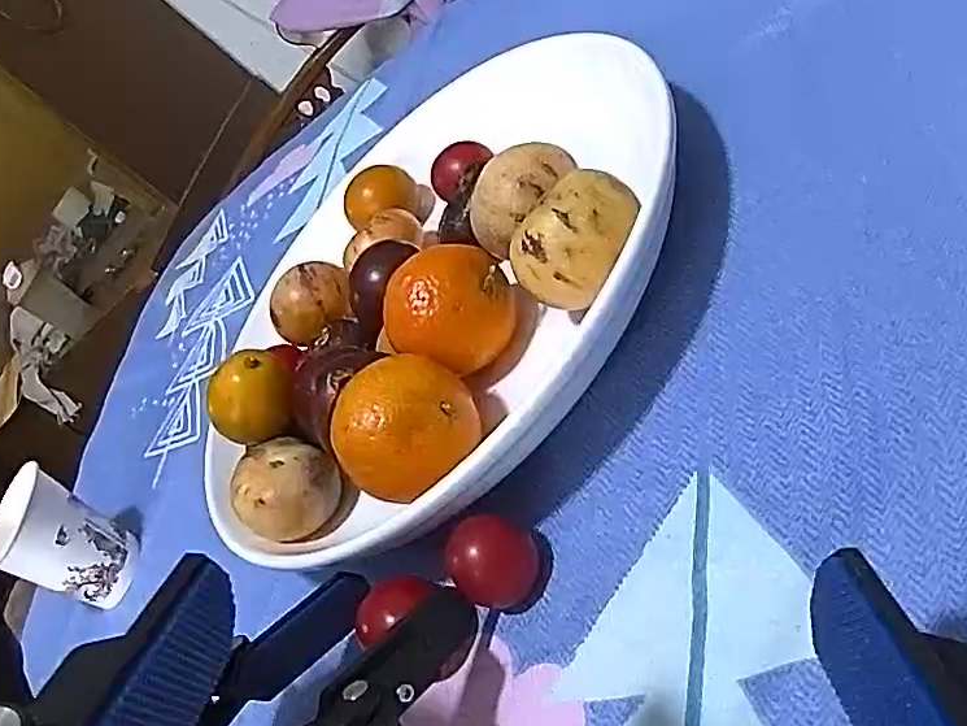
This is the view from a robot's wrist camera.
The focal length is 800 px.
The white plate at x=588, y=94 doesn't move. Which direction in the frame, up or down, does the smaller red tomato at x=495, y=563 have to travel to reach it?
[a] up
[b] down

a

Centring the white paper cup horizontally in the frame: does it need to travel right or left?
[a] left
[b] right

b

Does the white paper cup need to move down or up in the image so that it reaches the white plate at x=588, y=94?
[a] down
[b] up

b

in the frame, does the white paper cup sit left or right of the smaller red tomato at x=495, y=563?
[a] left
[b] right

a

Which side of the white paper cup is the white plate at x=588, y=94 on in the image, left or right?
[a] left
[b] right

b

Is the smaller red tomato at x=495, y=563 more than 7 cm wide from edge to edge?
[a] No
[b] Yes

a

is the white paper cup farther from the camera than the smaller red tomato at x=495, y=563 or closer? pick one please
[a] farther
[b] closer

a

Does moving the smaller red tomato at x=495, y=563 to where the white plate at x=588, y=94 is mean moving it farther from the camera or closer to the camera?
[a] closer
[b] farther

b

